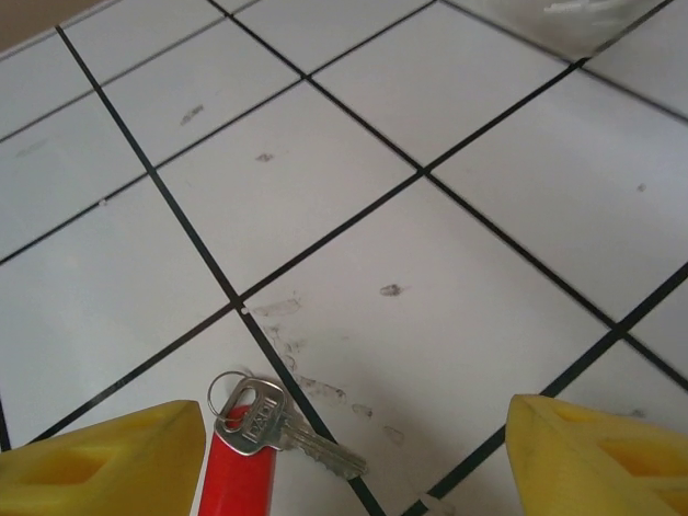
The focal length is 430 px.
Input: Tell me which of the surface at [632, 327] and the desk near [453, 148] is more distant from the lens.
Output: desk near [453, 148]
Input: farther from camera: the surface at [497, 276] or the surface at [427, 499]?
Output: surface at [497, 276]
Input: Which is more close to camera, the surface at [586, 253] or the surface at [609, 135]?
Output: surface at [586, 253]
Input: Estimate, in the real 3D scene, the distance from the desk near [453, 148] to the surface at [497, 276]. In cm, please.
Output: 6.9
